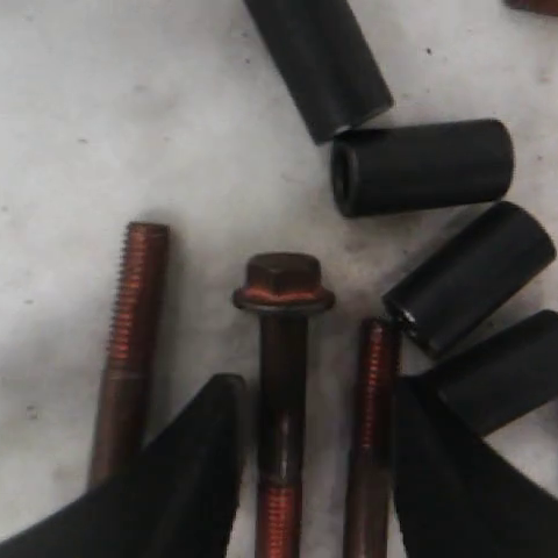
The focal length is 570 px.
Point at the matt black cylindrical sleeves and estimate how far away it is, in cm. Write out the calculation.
Position in the image: (422, 167)
Endpoints: (330, 174), (513, 161)
Apparent span = √((513 - 330)² + (174 - 161)²) = 183 px
True span ≈ 3.4 cm
Depth = focal length × true span / apparent span = 570 × 3.4 / 183 = 10.6 cm
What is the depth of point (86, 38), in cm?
10.5
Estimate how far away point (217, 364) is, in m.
0.115
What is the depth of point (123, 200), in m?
0.109
